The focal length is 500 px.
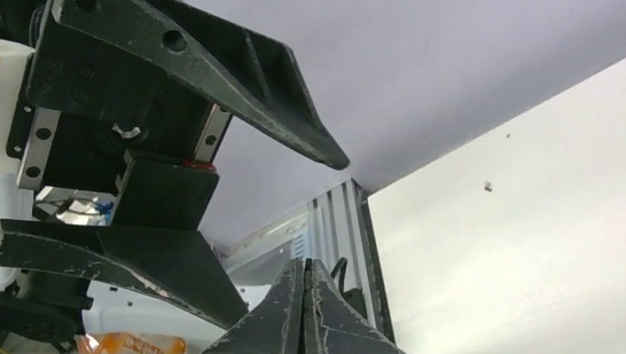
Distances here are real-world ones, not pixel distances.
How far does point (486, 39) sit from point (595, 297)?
35.8 cm

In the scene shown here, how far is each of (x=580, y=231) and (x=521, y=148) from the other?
0.498 feet

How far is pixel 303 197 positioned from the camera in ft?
2.77

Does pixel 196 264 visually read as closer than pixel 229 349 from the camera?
No

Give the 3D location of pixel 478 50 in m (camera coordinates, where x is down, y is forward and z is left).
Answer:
(-0.168, 0.678, -0.222)

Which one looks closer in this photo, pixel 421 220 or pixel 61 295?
pixel 61 295

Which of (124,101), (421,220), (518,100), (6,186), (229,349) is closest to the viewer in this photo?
(229,349)

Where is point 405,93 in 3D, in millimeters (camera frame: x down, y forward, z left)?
(-118, 718, -131)

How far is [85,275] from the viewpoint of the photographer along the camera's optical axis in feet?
0.76

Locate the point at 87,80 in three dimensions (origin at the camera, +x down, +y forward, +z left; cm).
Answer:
(-4.0, 20.8, 9.4)

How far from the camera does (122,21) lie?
187 millimetres

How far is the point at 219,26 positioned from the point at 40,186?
0.11m

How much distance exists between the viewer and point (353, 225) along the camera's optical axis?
750 mm

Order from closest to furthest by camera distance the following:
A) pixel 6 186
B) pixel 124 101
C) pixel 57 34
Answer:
pixel 57 34
pixel 124 101
pixel 6 186

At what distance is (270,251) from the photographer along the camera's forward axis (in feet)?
2.75

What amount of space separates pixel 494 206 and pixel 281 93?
467mm

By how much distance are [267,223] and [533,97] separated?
47.2cm

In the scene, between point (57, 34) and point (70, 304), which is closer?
point (57, 34)

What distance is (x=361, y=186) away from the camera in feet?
2.71

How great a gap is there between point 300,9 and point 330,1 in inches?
1.49

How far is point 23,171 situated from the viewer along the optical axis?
0.22m

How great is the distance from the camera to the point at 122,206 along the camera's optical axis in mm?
249

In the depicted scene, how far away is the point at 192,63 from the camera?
0.19 metres
